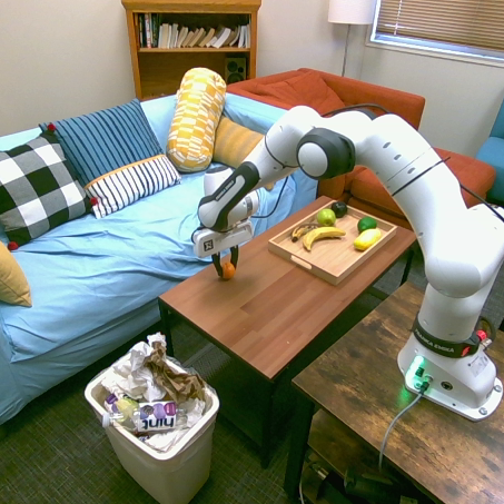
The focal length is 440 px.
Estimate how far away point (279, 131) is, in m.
0.973
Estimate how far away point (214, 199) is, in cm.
112.4
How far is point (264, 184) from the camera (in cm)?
105.1
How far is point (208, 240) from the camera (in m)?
1.312
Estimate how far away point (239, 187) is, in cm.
106.0
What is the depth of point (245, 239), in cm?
138.6
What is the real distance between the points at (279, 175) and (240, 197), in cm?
11.0
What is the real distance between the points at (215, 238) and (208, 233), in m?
0.032
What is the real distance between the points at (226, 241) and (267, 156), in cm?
40.3
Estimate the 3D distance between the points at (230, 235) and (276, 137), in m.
0.439
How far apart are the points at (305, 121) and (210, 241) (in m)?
0.516
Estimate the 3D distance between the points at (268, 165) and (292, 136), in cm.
9.6
